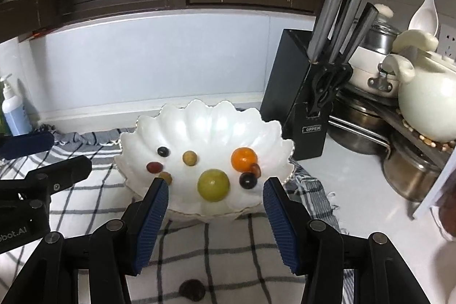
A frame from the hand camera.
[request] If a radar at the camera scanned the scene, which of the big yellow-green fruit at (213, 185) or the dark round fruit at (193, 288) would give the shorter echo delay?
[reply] the dark round fruit
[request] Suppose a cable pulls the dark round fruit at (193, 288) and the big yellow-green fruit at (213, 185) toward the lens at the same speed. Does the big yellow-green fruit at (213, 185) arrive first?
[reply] no
